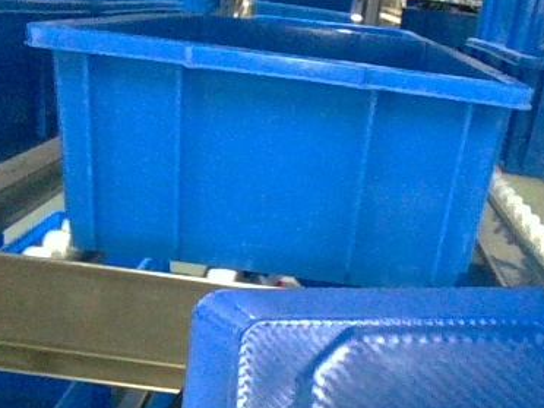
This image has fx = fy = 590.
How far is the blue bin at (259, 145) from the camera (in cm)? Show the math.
Physical span ≈ 30.4 cm
Edge pixels: (63, 128), (492, 167)
Span in the image = sqrt((492 - 63)^2 + (167 - 128)^2) = 431 px
Distance = focal length * physical span / span in the image = 590 * 30.4 / 431 = 41.6 cm
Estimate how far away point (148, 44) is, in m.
0.38
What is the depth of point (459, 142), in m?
0.41
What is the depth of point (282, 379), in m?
0.07
